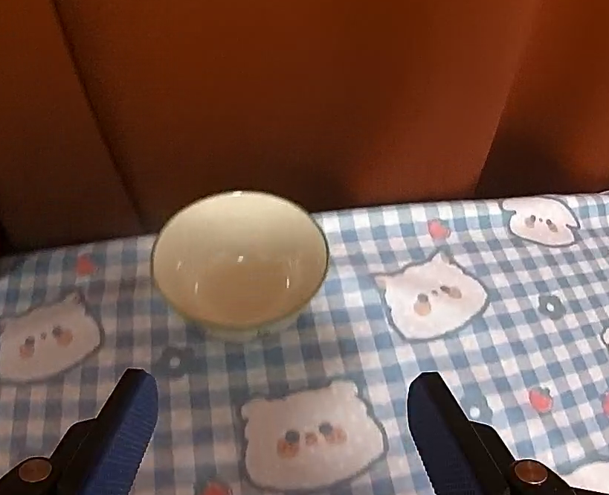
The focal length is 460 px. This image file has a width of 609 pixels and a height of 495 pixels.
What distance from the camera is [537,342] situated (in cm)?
35.5

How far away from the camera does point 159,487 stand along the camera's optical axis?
263 mm

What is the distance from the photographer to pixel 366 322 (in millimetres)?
362

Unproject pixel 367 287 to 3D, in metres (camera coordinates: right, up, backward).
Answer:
(0.053, -0.034, -0.383)

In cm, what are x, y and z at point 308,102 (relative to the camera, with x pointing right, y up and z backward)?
(0.4, 11.1, -33.9)

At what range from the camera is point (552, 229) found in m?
0.449

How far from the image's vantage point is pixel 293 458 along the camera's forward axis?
0.938 ft

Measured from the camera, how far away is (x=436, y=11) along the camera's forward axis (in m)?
0.291

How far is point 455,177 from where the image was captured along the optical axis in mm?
440

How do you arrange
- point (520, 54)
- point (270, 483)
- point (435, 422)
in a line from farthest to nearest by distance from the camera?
point (520, 54) → point (270, 483) → point (435, 422)

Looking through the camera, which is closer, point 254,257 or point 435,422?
point 435,422

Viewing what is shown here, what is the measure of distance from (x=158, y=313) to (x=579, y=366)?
363 mm

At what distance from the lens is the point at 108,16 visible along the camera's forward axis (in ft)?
0.795

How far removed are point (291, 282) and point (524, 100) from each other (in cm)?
27.0

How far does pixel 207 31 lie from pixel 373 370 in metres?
0.268

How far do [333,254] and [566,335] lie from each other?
228 millimetres

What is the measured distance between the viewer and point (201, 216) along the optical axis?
34.3 centimetres

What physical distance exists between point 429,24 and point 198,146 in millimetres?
200

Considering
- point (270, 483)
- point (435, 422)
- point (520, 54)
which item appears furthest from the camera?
point (520, 54)

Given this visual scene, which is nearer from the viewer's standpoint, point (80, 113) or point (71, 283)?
point (80, 113)

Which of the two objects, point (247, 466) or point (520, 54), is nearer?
point (247, 466)

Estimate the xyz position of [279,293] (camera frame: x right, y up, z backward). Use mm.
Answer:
(-19, -35, -343)

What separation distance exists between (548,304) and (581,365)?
2.64 inches
